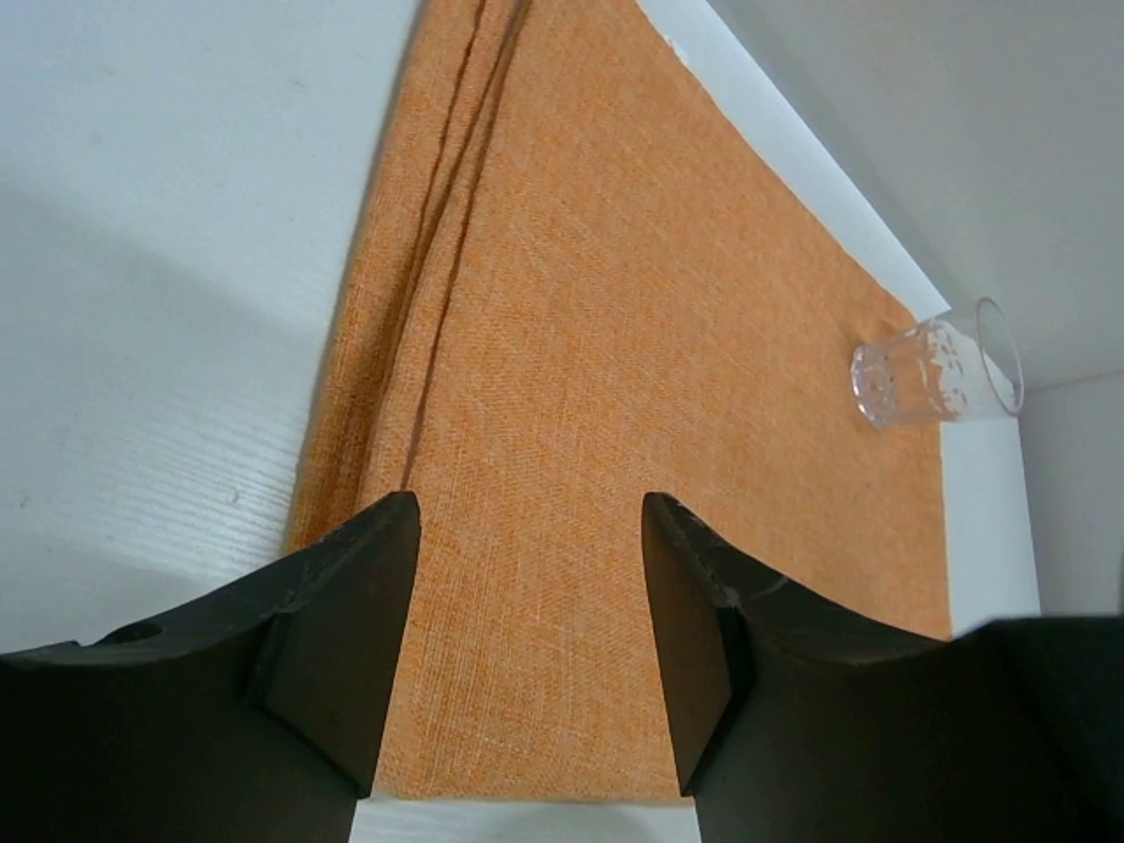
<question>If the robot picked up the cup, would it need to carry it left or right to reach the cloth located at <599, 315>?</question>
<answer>Left</answer>
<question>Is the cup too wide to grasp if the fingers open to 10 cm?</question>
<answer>No</answer>
